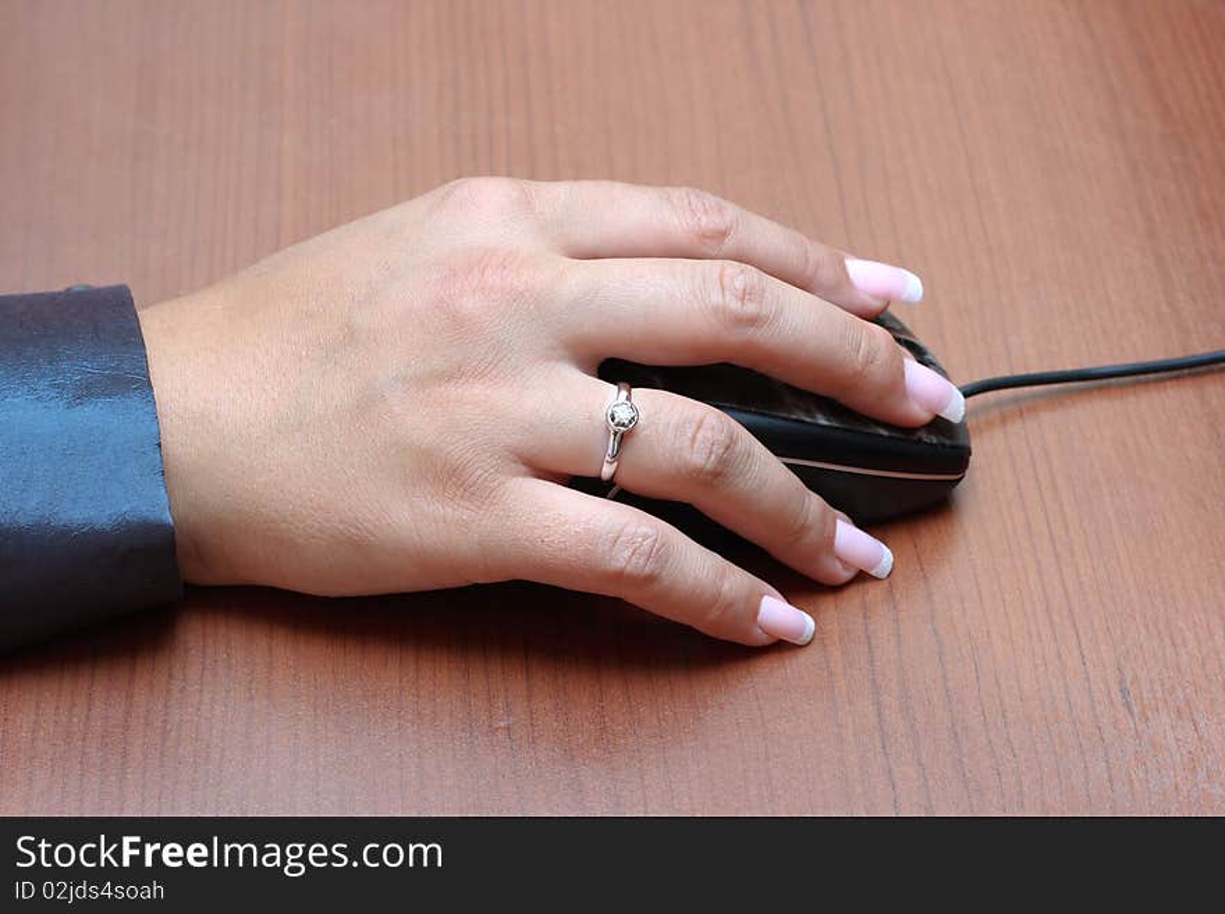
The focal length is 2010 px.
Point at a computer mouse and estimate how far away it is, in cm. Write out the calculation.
Pixel: (816, 438)
Edge pixels: (602, 377), (969, 463)
Size in the image = sqrt((969 - 602)^2 + (463 - 377)^2) = 377 px
Actual size: about 8.4 cm
Distance = focal length * actual size / size in the image = 2010 * 8.4 / 377 = 44.8 cm
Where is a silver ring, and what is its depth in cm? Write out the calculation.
Pixel: (617, 429)
Edge pixels: (606, 482), (627, 384)
Size in the image = sqrt((627 - 606)^2 + (482 - 384)^2) = 100 px
Actual size: about 2.1 cm
Distance = focal length * actual size / size in the image = 2010 * 2.1 / 100 = 42.2 cm
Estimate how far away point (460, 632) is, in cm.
44.5
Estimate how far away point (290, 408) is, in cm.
44.3
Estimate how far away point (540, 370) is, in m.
0.43
